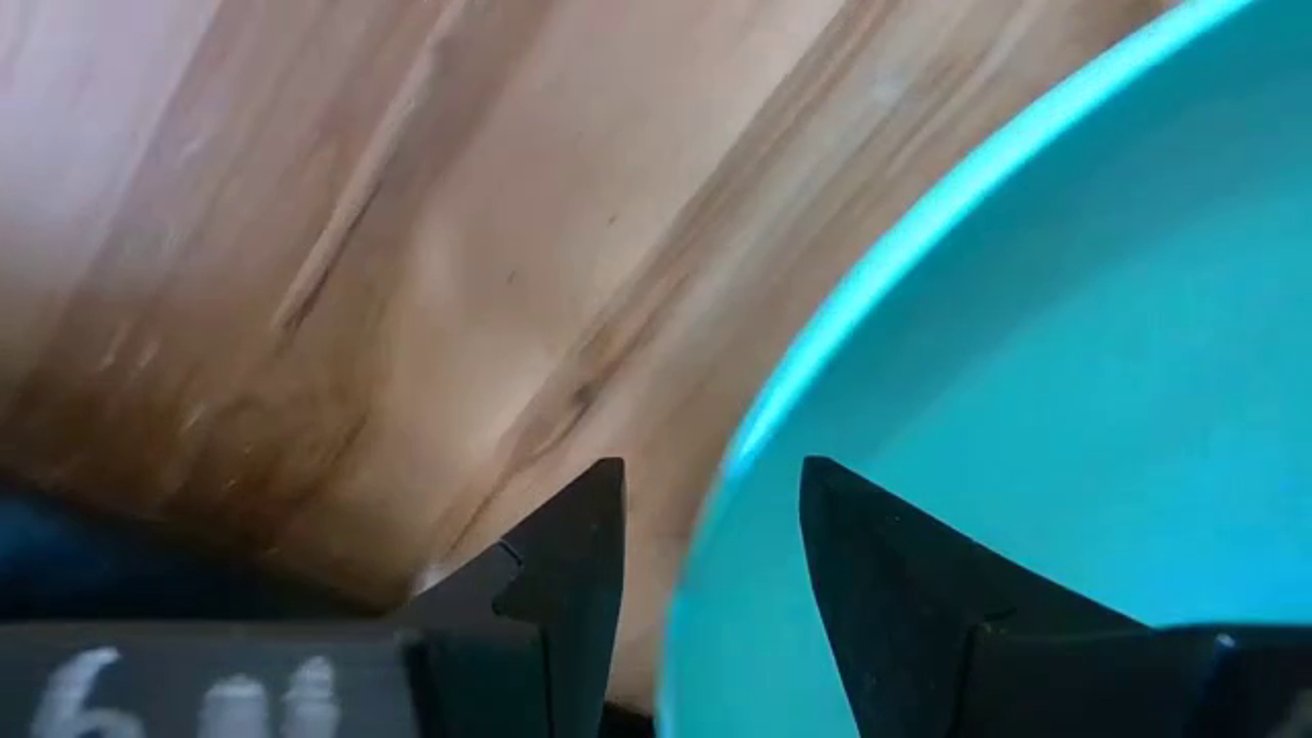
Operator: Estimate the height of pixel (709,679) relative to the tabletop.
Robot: Its height is 0.022 metres.
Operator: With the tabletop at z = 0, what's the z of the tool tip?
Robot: The drop is 0.027 metres.
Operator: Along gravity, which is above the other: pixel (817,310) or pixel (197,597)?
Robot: It's pixel (197,597).
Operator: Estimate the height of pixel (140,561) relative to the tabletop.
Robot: Its height is 0.024 metres.
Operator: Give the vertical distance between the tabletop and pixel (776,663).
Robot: It's 0.017 metres up.
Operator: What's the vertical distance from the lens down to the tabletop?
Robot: The camera is at 0.109 metres.
